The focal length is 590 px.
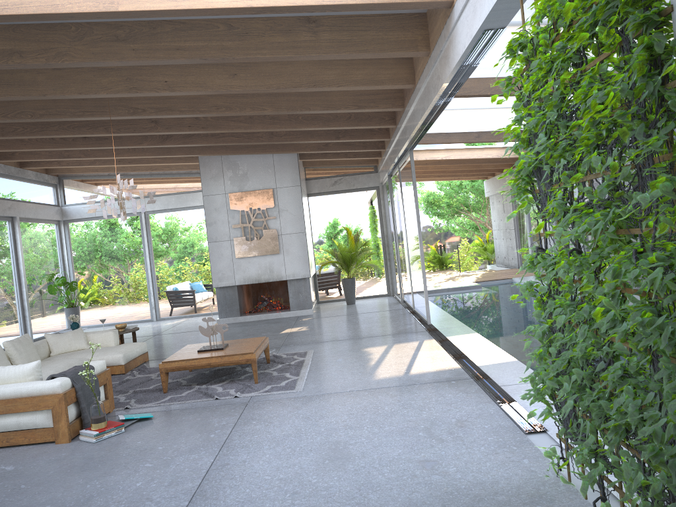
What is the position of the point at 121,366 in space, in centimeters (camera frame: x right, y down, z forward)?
(-283, 148, 764)

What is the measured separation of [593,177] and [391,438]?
2.52 m

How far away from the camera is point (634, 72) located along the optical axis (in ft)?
5.87

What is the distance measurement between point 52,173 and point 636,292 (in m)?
14.1

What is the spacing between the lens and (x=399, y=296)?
499 inches

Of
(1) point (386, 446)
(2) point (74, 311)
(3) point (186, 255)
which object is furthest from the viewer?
(3) point (186, 255)

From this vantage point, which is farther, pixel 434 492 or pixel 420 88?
pixel 420 88

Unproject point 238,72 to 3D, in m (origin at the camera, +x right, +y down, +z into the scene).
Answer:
(-1.15, -2.09, 6.77)

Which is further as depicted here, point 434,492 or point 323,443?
point 323,443

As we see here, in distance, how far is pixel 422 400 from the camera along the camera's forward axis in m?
5.03

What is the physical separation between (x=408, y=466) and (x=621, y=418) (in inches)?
65.6

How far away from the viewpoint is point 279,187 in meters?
12.1

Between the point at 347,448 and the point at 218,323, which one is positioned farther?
the point at 218,323

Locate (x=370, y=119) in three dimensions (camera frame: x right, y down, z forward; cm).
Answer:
(50, -209, 911)

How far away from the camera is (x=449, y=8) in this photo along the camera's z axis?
179 inches

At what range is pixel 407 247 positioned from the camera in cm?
1081

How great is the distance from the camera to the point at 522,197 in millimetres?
2977

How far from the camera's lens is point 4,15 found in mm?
4437

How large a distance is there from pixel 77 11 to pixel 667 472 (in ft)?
15.4

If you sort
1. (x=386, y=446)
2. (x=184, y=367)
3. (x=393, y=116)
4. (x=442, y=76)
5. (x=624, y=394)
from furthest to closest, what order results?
(x=393, y=116), (x=184, y=367), (x=442, y=76), (x=386, y=446), (x=624, y=394)

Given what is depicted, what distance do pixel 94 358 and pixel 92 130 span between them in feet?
12.1

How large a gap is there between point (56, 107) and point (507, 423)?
706 cm

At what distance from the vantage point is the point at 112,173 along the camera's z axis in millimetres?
14276
